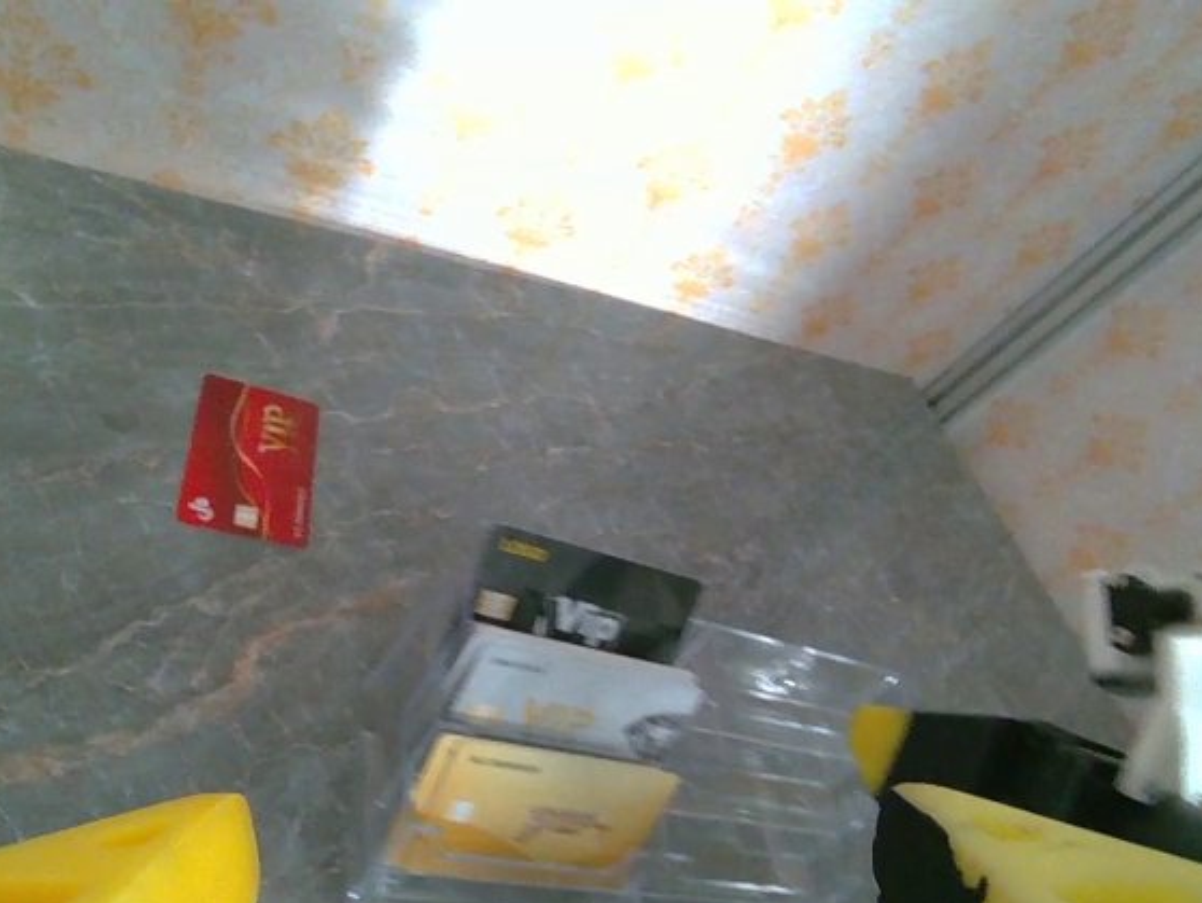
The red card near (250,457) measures 0.053m across.
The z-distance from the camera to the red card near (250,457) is 0.374m.
